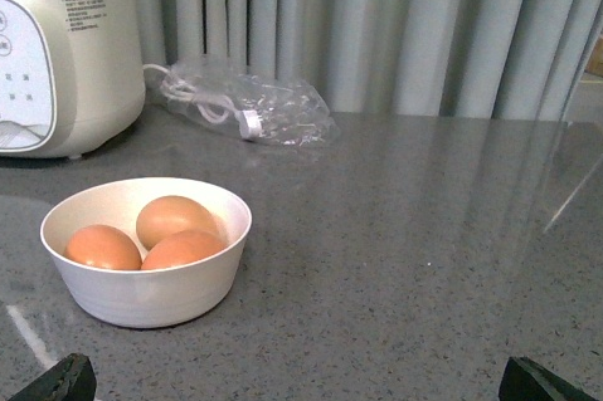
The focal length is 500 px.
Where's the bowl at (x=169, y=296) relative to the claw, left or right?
Left.
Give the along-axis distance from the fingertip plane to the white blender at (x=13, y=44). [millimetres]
362 millimetres.
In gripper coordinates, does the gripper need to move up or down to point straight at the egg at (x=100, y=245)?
Down.
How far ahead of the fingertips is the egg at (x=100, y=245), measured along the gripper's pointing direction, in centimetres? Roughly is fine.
16 centimetres.
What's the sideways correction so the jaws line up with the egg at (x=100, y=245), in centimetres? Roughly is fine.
Left: 9 centimetres.
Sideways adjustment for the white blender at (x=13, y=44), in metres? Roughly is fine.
Left: 0.20 metres.
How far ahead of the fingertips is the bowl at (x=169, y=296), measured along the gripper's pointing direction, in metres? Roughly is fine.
0.13 metres.
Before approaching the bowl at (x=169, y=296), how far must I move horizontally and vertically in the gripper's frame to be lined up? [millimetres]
Left: 48 millimetres; down: 75 millimetres.
